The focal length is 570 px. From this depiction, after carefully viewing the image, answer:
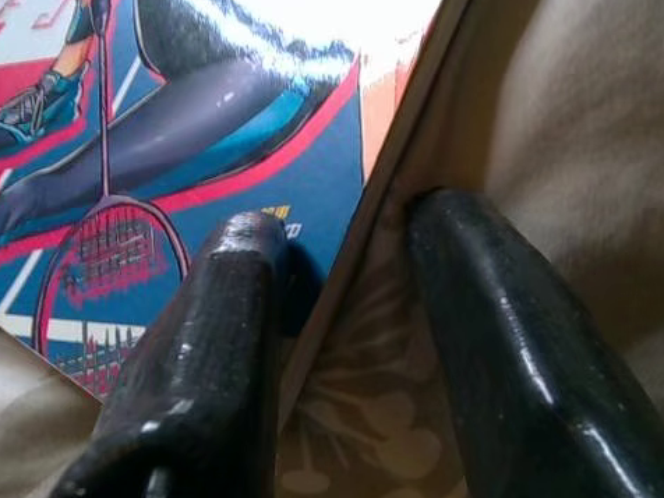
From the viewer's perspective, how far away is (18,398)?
12.9 cm

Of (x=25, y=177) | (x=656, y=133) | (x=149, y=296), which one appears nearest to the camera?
(x=656, y=133)

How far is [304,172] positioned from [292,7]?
1.53 inches

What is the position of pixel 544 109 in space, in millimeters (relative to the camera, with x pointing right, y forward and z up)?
(37, 94, 24)

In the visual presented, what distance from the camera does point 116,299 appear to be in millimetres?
126

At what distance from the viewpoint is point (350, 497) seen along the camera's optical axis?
109 mm

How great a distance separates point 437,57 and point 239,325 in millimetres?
64

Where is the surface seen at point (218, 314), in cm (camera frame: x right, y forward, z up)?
(-1.3, 6.5, -0.7)

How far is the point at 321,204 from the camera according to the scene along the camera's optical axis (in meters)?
0.105

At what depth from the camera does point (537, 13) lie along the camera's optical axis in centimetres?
9.7

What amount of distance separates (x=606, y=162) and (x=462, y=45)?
3.3 cm

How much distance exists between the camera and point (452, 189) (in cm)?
9.8

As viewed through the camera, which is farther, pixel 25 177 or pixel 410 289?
pixel 25 177

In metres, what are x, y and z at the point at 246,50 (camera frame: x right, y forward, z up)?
(-0.019, 0.122, 0.044)

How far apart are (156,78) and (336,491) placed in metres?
0.102

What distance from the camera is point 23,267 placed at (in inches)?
5.59

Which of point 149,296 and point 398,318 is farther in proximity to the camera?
point 149,296

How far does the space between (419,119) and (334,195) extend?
0.021m

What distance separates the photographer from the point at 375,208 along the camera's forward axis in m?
0.105

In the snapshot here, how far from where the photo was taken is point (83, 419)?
0.401 ft

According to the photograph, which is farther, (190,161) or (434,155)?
(190,161)

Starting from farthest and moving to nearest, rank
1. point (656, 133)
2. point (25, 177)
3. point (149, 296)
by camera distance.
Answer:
point (25, 177) > point (149, 296) > point (656, 133)

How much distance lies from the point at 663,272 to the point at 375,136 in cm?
5.4
